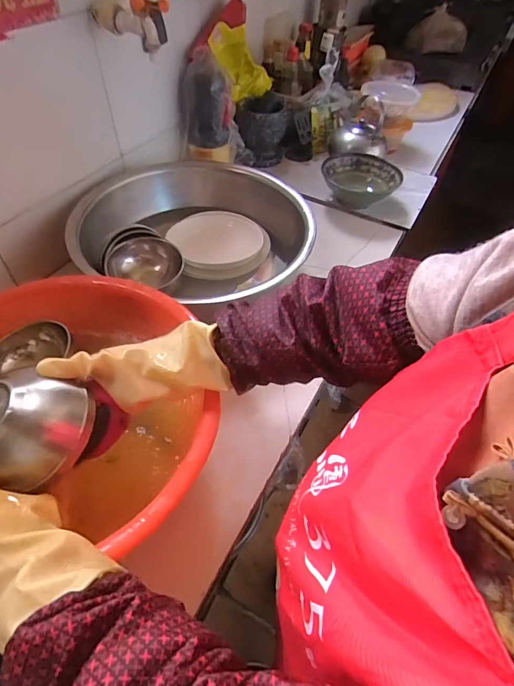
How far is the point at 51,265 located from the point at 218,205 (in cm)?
37.2

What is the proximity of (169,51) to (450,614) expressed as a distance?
38.70 inches

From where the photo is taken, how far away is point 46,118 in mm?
661

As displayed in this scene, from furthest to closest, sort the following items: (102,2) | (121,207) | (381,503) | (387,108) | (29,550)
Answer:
(387,108)
(121,207)
(102,2)
(29,550)
(381,503)

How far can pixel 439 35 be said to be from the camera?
1.30m

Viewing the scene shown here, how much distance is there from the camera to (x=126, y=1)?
0.64m

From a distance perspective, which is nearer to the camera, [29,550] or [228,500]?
[29,550]

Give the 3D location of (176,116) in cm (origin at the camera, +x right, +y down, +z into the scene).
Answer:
(-18.2, -51.4, 88.2)

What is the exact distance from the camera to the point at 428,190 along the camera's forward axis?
1.01 metres

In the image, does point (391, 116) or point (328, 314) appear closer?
point (328, 314)

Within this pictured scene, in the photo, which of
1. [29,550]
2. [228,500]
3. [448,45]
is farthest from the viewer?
[448,45]

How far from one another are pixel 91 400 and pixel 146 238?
1.243 feet

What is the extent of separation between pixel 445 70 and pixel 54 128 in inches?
50.24

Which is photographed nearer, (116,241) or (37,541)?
(37,541)

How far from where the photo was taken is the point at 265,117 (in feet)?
3.14

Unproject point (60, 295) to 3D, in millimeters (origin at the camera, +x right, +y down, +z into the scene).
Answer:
(-303, -74, 609)

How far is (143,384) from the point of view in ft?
1.51

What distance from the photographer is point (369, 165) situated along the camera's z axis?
972mm

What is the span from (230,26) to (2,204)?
63.2 centimetres

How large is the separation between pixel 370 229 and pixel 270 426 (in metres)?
0.56

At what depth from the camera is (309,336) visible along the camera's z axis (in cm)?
41.2

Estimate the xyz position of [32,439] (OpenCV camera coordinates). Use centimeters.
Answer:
(-22.7, 9.7, 40.4)

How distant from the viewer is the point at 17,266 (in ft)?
2.37
